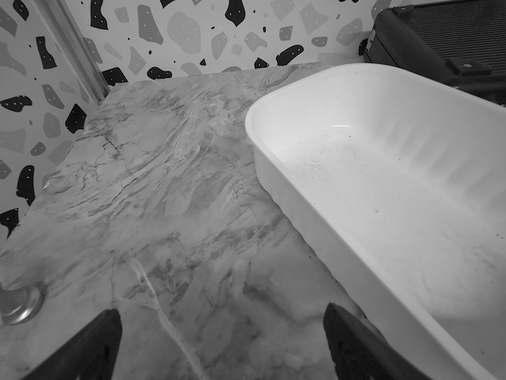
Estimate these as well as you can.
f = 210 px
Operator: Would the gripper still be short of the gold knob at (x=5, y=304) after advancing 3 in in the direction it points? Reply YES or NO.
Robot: NO
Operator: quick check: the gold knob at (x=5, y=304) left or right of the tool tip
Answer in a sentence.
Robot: For the gold knob at (x=5, y=304), it's left.
